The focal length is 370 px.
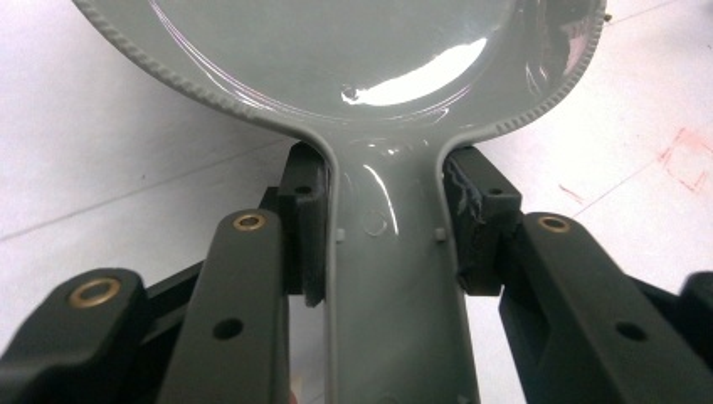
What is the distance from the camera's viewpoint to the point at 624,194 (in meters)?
0.19

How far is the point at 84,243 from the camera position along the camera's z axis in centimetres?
11.9

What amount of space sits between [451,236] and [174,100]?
0.415ft

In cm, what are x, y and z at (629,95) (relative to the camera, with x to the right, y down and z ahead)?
(16.9, -6.7, 22.5)

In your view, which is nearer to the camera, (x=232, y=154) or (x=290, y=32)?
(x=290, y=32)

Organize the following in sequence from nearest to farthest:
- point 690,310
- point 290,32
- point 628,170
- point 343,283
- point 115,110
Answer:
point 690,310 < point 343,283 < point 290,32 < point 115,110 < point 628,170

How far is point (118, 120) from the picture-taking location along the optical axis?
0.14 m

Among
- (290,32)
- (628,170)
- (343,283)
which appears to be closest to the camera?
(343,283)

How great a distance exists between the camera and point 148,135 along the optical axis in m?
0.14

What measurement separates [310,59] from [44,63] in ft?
0.36

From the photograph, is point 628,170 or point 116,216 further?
point 628,170

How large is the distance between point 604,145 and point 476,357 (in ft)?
0.47

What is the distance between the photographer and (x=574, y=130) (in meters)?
0.20

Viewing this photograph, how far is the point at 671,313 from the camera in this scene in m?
0.07

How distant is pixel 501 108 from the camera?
0.375 ft

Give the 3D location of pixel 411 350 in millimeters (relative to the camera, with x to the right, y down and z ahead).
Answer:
(12, 33, 82)

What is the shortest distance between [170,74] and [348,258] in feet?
0.20

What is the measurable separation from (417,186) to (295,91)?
0.05 meters

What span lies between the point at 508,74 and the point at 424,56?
0.099ft

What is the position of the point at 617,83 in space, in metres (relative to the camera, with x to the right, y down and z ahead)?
(0.164, -0.075, 0.227)

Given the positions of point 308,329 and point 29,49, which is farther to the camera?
point 29,49

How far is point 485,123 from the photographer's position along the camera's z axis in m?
0.11

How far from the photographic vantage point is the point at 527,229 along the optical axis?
7.7 centimetres
